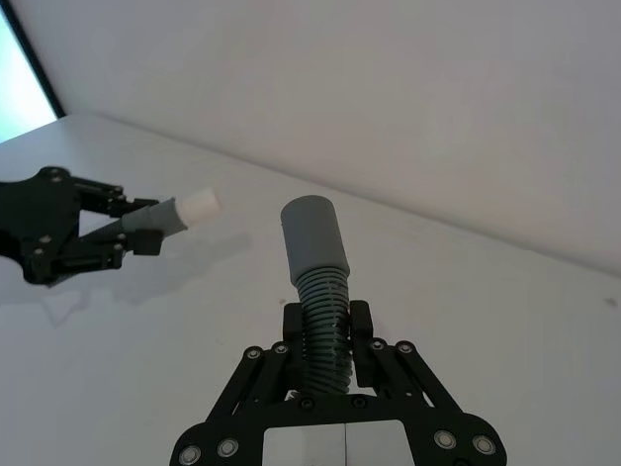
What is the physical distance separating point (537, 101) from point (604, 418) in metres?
0.196

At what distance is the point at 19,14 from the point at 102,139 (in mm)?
196

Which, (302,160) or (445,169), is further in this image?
(302,160)

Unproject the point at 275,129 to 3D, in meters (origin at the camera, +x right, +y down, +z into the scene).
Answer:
(-0.036, -0.105, 0.395)

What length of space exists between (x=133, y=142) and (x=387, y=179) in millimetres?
337

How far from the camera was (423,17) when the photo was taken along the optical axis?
0.247m

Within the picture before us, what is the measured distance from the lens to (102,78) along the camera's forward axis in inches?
20.02

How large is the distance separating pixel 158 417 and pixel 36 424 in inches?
3.68

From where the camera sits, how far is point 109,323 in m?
0.325

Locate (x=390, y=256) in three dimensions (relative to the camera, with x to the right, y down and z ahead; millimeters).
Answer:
(66, 20, 325)

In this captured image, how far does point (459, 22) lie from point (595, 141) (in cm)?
11.8

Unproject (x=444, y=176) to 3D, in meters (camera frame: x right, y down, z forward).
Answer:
(0.114, -0.048, 0.333)

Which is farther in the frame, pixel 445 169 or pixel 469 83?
pixel 445 169

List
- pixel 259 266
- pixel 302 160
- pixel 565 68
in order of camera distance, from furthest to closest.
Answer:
pixel 302 160, pixel 259 266, pixel 565 68

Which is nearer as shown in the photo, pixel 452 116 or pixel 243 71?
pixel 452 116

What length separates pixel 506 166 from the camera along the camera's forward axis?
29.8 centimetres

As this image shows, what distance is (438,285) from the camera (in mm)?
300

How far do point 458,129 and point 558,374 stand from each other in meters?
0.181

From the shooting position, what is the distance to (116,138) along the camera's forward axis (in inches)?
20.41

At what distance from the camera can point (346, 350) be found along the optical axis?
0.522 ft

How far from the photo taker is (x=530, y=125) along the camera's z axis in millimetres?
266

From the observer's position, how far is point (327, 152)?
38.2 cm

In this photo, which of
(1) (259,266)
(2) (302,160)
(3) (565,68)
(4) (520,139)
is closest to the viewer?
(3) (565,68)
